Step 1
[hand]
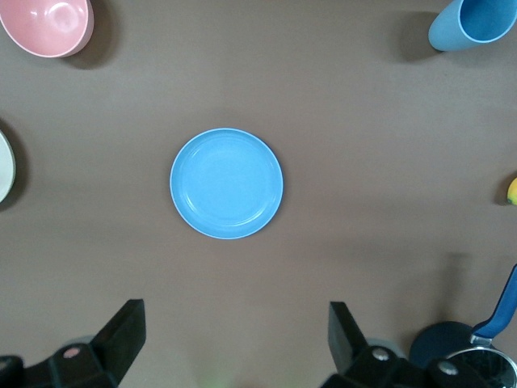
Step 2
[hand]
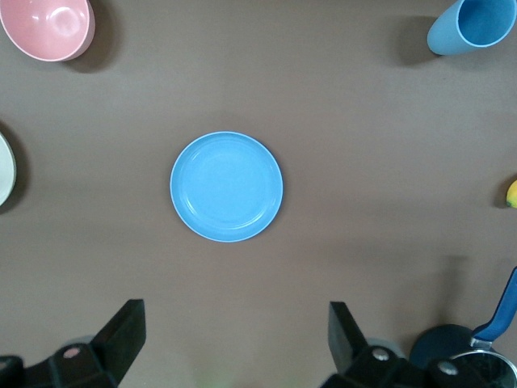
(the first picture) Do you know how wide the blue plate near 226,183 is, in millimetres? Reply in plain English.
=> Just about 200mm.
